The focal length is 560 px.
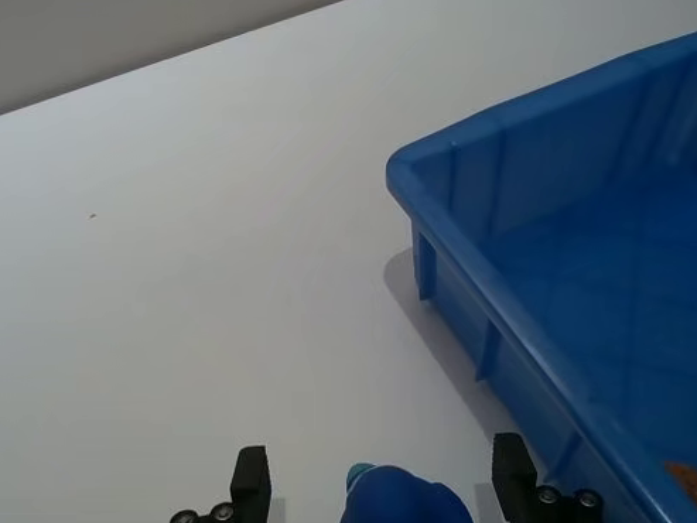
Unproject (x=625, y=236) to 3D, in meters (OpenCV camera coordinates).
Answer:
(0.131, -0.012, 0.262)

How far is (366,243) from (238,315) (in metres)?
0.072

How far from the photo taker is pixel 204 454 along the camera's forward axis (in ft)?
0.712

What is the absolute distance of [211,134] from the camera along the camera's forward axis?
0.345 metres

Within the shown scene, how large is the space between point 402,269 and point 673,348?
0.390ft

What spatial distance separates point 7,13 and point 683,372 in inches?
16.92

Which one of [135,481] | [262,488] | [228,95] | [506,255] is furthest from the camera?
[228,95]

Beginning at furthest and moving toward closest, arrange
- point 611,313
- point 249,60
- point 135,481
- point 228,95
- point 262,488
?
point 249,60 → point 228,95 → point 611,313 → point 135,481 → point 262,488

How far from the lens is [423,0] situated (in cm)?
42.8

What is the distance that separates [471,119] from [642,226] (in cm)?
11.0

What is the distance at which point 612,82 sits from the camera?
22.7 centimetres

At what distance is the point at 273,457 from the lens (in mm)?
214

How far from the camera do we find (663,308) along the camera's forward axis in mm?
236

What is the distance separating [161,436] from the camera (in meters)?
0.223

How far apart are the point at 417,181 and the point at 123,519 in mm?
164

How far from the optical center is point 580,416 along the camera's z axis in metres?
0.141

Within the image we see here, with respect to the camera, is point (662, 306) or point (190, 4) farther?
point (190, 4)

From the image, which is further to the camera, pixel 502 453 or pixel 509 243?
pixel 509 243

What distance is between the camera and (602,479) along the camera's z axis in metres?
0.156

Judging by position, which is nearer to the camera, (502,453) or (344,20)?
(502,453)

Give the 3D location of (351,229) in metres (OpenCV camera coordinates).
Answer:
(0.001, -0.016, 0.284)

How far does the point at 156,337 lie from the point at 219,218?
7.5 centimetres

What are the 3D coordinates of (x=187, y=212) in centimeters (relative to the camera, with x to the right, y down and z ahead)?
(-8.7, -2.6, 30.3)
